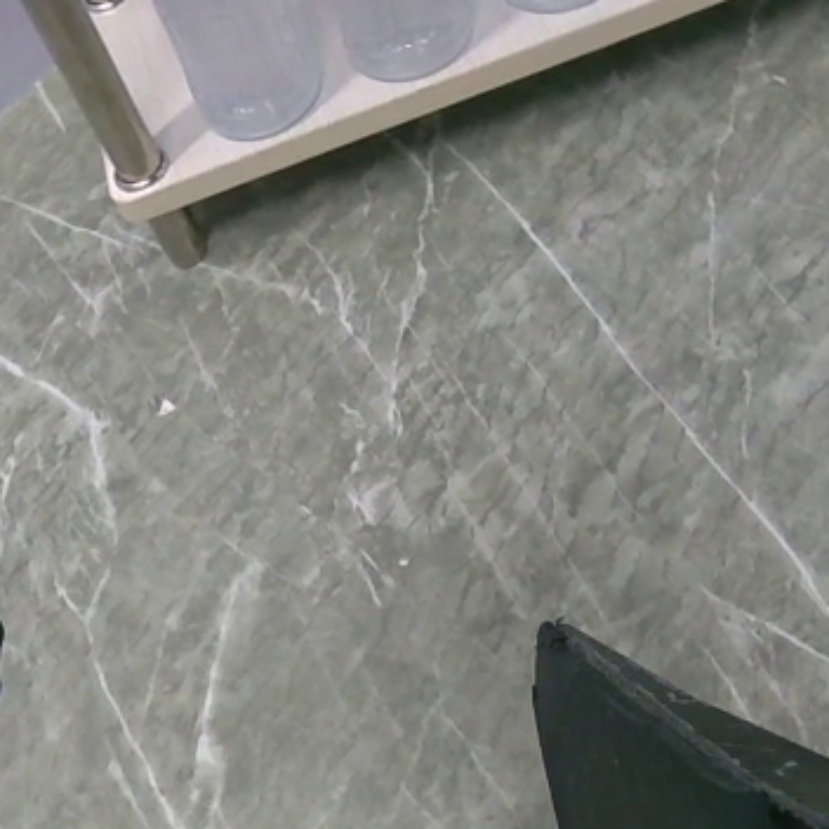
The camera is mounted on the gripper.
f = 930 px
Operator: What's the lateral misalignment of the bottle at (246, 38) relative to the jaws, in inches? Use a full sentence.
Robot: With respect to the gripper tips, the lateral displacement of the bottle at (246, 38) is 1.0 inches to the left.
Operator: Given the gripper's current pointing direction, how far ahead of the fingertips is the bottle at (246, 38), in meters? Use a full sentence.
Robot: Looking down the gripper's axis, the fingertips are behind the bottle at (246, 38) by 0.363 meters.
